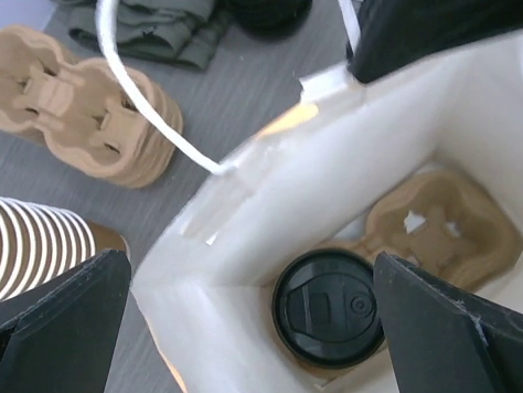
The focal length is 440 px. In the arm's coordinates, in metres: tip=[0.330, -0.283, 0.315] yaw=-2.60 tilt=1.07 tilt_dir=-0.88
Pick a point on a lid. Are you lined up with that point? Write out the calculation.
Lid: pixel (323, 307)
Where the gripper would land if lowered straight down: (312, 272)
Offset right in the picture ~ 0.008 m
Offset up in the picture ~ -0.024 m
Picture right, in the arm's axes = (cos(yaw), sin(yaw)) = (cos(-2.60), sin(-2.60)) = (-0.857, -0.516)
Picture up, in the arm's axes = (-sin(yaw), cos(yaw)) = (0.516, -0.857)
Move = offset right * picture right + offset up * picture up = 0.008 * (-0.857, -0.516) + (-0.024) * (0.516, -0.857) = (-0.019, 0.016) m
Goal = tip + move = (0.330, -0.283) + (-0.019, 0.016) = (0.311, -0.267) m
Distance to move = sqrt((-0.019)**2 + 0.016**2) = 0.025 m
Lined up (within 0.02 m)? 0.025 >= 0.02, so no
